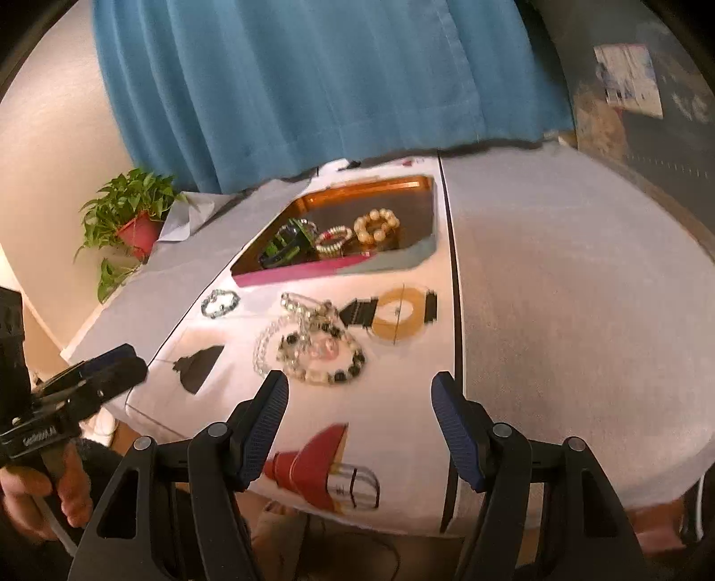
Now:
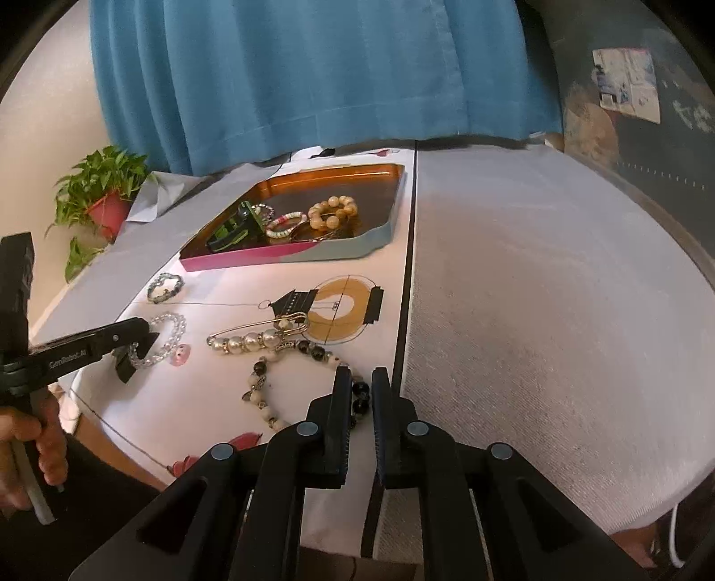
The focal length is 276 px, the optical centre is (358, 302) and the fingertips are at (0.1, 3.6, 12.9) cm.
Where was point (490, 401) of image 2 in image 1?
[540, 391]
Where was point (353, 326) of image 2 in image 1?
[416, 327]
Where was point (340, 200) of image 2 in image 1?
[381, 214]
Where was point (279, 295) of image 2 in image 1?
[343, 304]
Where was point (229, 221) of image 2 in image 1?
[277, 238]
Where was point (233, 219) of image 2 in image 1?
[280, 236]
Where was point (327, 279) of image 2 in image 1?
[385, 288]
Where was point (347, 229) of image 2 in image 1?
[394, 241]
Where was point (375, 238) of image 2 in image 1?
[423, 249]
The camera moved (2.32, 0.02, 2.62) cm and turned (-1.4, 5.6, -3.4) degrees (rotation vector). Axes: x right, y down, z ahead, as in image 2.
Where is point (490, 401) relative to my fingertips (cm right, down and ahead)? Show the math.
Same point in image 1: (540, 391)
Lens distortion: too large to triangulate
Estimated depth ≈ 11.2 cm
Right of the camera ≈ 6.1 cm
Down from the camera ≈ 4.6 cm
From the fingertips = (right, down, depth) − fingertips = (6.1, 4.6, 11.2) − (0.1, 3.6, 12.9) = (6.0, 1.0, -1.7) cm
Between the fingers? no
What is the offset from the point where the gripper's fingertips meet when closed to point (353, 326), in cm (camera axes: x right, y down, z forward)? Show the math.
Same point in image 1: (416, 327)
Lens distortion: small
With the camera's turn undone = (416, 327) rotated by (1.4, -5.6, 3.4) degrees = (387, 322)
Shift in x = 387 − 353 = 34 px
Pixels from centre = 387 − 358 = 29 px
Depth = (focal length × move right − pixels from centre × move ahead) / shift = (276 × 2.32 − 29 × 2.62) / 34 = (640.32 − 75.98) / 34 = 564.34 / 34 = 16.6 cm
Right of the camera = (x − centre x) × depth / focal length = (353 − 358) × 16.6 / 276 = -0.3 cm
Down from the camera = (y − centre y) × depth / focal length = (326 − 302) × 16.6 / 276 = 1.4 cm
From the fingertips = (right, down, depth) − fingertips = (-0.3, 1.4, 16.6) − (0.1, 3.6, 12.9) = (-0.4, -2.2, 3.7) cm
Between the fingers? no
